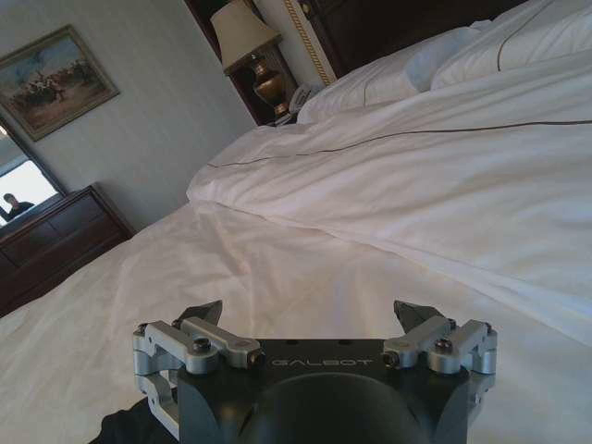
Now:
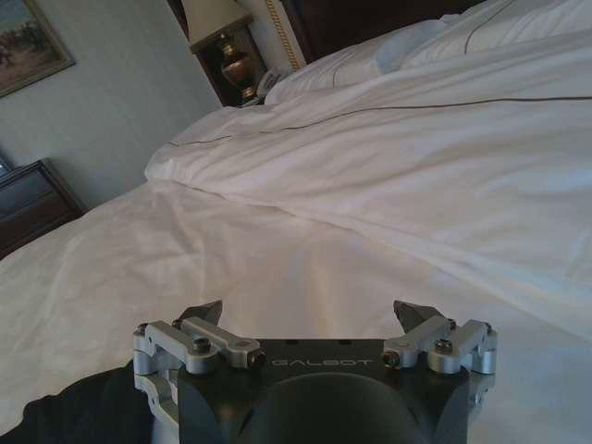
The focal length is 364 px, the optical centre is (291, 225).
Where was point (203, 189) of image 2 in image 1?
[245, 211]
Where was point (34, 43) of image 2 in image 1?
[83, 78]
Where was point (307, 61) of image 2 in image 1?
[337, 75]
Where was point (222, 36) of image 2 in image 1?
[253, 57]
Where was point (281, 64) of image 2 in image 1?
[311, 79]
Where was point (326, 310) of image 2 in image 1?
[371, 332]
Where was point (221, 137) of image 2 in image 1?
[259, 159]
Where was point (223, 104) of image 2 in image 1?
[258, 124]
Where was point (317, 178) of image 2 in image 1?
[356, 202]
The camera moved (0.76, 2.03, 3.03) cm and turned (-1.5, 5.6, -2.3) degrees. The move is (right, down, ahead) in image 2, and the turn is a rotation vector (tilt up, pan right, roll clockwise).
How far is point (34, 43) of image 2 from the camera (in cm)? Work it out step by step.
In image 1: (83, 78)
Lens distortion: small
With the camera's turn undone = (83, 78) rotated by (1.5, -5.6, 2.3) degrees = (37, 47)
Disparity in y = 47 - 43 = 4 px, too small to triangulate
Depth ≈ 276.5 cm
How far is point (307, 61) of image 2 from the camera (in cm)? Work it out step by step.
In image 1: (337, 75)
Lens distortion: small
With the camera's turn undone = (337, 75) rotated by (1.5, -5.6, 2.3) degrees = (308, 66)
Disparity in y = 66 - 61 = 5 px, too small to triangulate
Depth ≈ 193.1 cm
